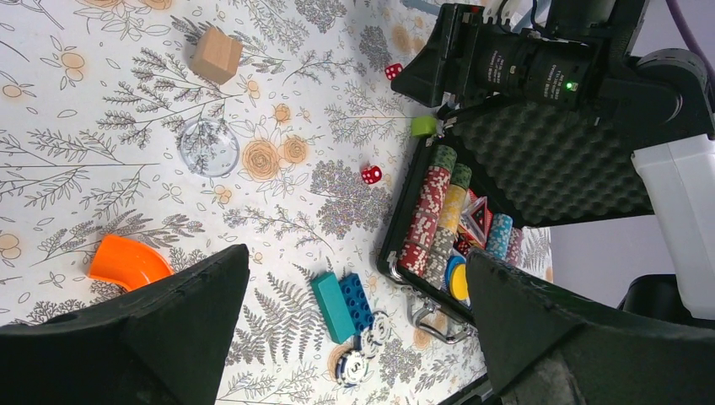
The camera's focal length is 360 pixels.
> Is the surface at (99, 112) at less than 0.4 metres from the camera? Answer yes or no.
yes
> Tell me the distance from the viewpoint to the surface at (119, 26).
0.277 metres
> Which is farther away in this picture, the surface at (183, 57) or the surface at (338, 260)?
the surface at (338, 260)
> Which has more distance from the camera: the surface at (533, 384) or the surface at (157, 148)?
the surface at (157, 148)
